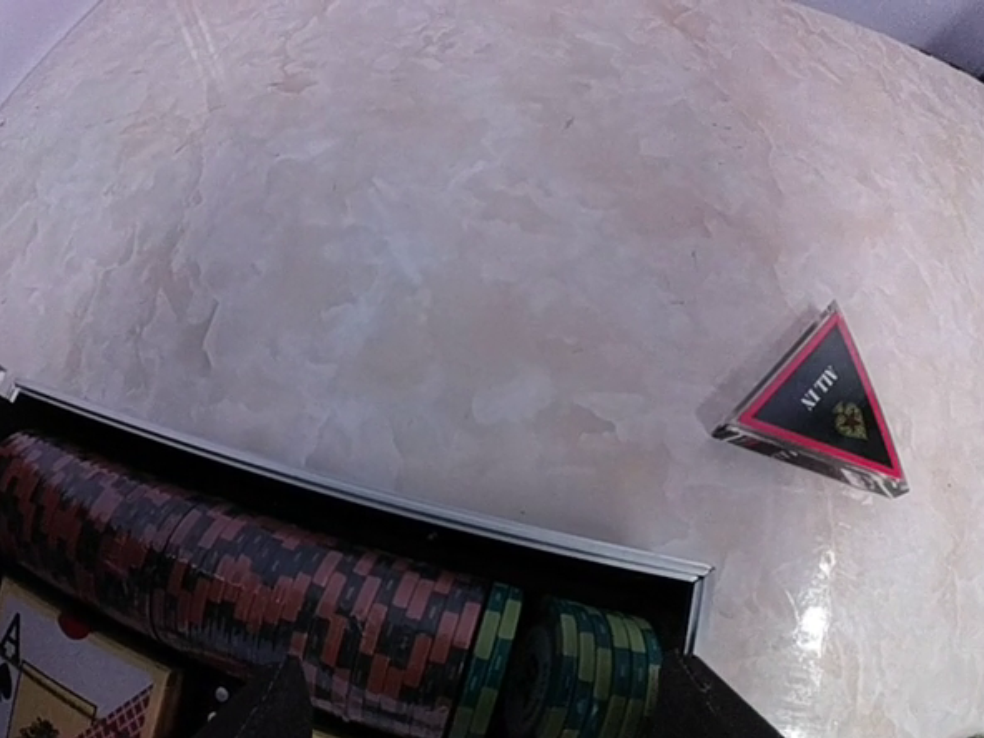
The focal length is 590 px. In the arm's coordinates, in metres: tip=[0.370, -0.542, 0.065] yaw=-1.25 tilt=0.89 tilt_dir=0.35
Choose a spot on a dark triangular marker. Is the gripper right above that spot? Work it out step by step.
Dark triangular marker: at (813, 416)
Going straight down, the gripper lands at: (483, 688)
Error right in the image ≈ 0.100 m
Error up in the image ≈ 0.067 m
Image right, in the arm's axes = (cos(yaw), sin(yaw)) = (cos(-1.25), sin(-1.25)) = (0.315, -0.949)
Image up, in the arm's axes = (-sin(yaw), cos(yaw)) = (0.949, 0.315)
Move = error right × image right + error up × image up = 0.100 × (0.315, -0.949) + 0.067 × (0.949, 0.315) = (0.095, -0.074) m
Target = tip + move = (0.370, -0.542) + (0.095, -0.074) = (0.465, -0.616) m
Distance to move = √(0.095² + (-0.074)²) = 0.120 m
Lined up (within 0.02 m)? 0.120 ≥ 0.02, so no
